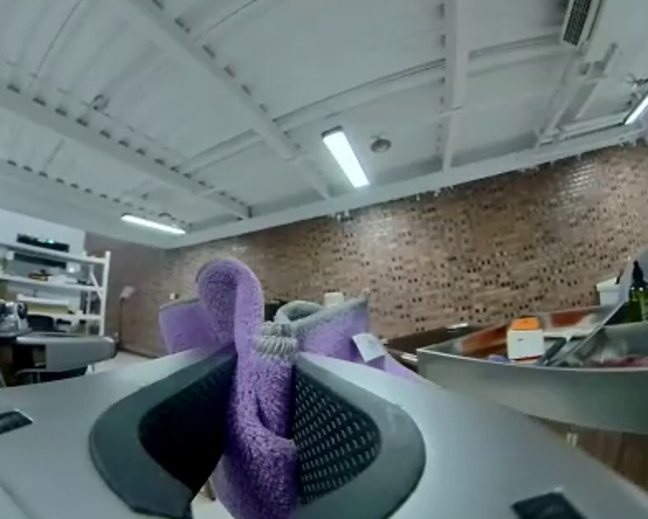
The distance between the lens and point [209, 53] is 1.89 m.
Comparing how far point [93, 93] and point [387, 222] are from the camera, the nearer is point [93, 93].
Between point [450, 65] and point [376, 321], the greater distance from the camera belongs to point [376, 321].
